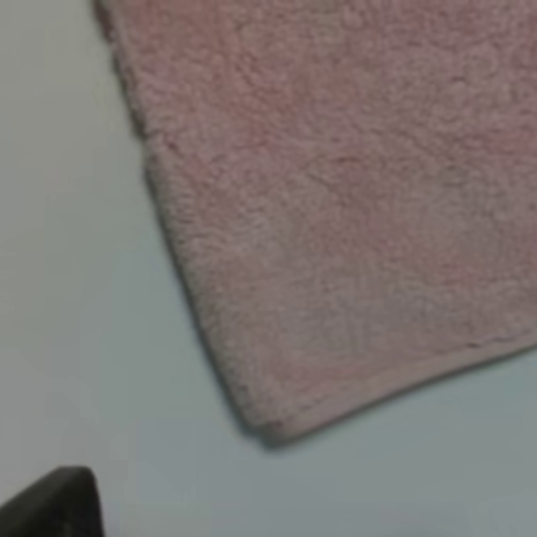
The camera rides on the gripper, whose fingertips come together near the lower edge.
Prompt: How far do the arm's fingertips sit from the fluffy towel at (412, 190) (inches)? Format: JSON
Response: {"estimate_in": 4.0}

